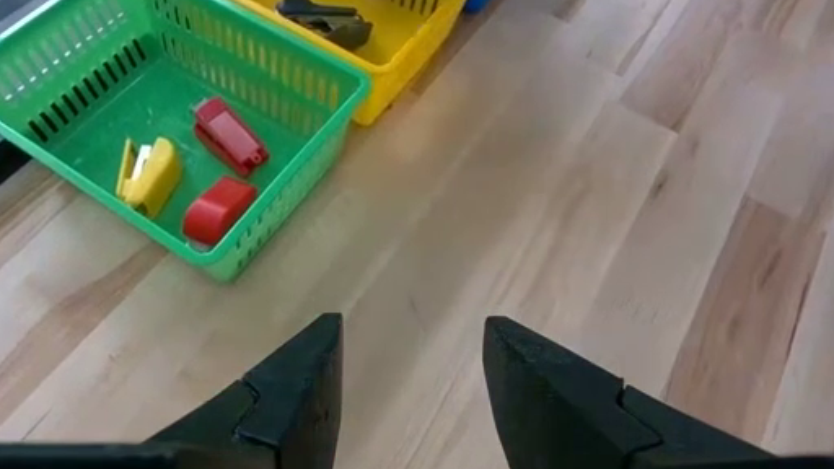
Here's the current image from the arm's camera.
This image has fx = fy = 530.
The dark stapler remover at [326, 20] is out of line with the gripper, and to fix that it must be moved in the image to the right.
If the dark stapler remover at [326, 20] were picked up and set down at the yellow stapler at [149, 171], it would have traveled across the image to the left.
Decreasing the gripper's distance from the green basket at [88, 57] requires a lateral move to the left.
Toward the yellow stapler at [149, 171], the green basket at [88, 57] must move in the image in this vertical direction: down.
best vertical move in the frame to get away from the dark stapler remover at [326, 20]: down
